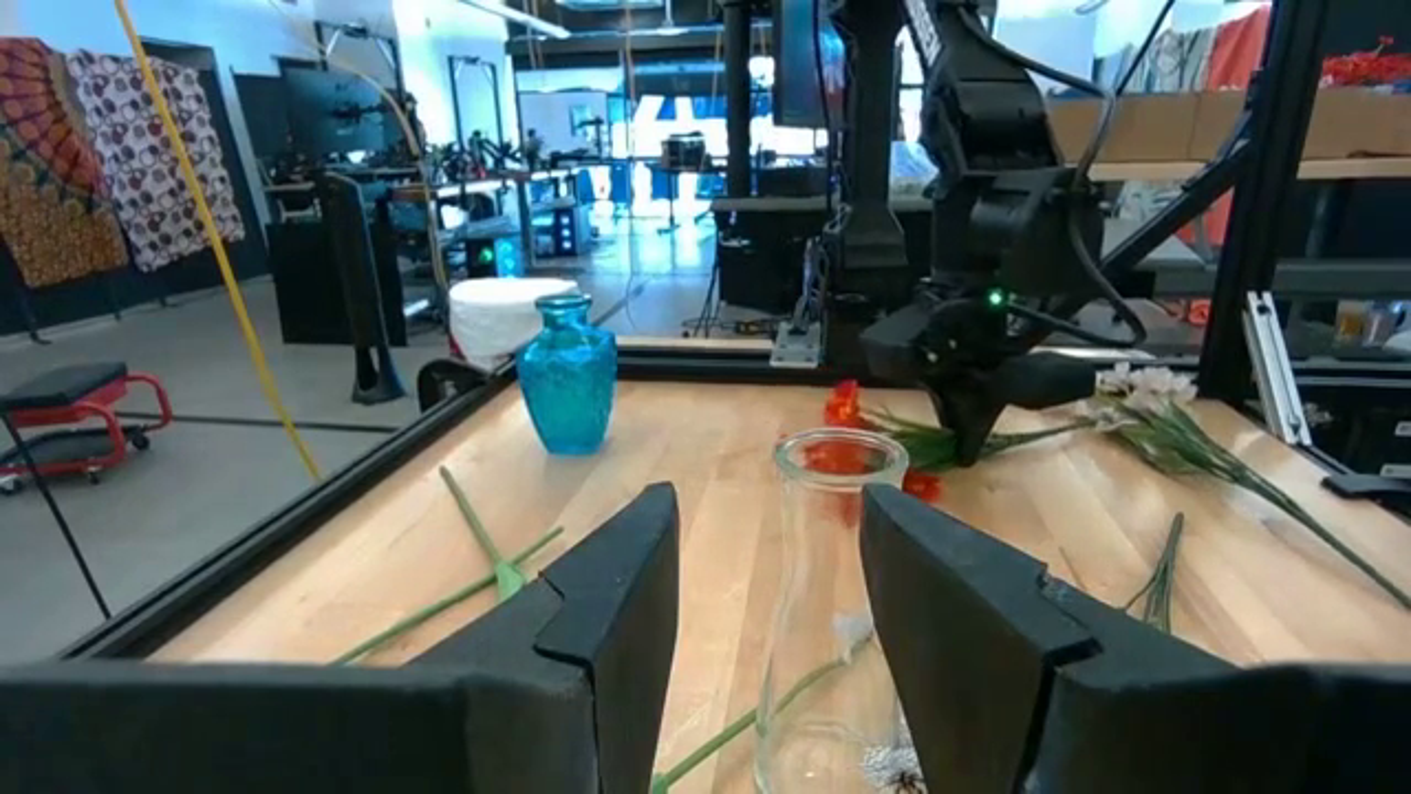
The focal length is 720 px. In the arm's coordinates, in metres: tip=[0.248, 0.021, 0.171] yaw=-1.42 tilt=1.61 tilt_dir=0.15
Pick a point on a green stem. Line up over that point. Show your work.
Green stem: at (481, 585)
Where the gripper would land: below the picture
Offset right in the picture ≈ -0.153 m
Offset up in the picture ≈ 0.271 m
Picture right, in the arm's axes = (cos(yaw), sin(yaw)) = (cos(-1.42), sin(-1.42)) = (0.150, -0.989)
Picture up, in the arm's axes = (-sin(yaw), cos(yaw)) = (0.989, 0.150)
Move = offset right · picture right + offset up · picture up = -0.153 · (0.150, -0.989) + 0.271 · (0.989, 0.150) = (0.245, 0.192) m
New position = tip + move = (0.248, 0.021) + (0.245, 0.192) = (0.493, 0.213) m
Length of the move = √(0.245² + 0.192²) = 0.311 m
Lined up already (within 0.02 m)? 0.311 ≥ 0.02, so no
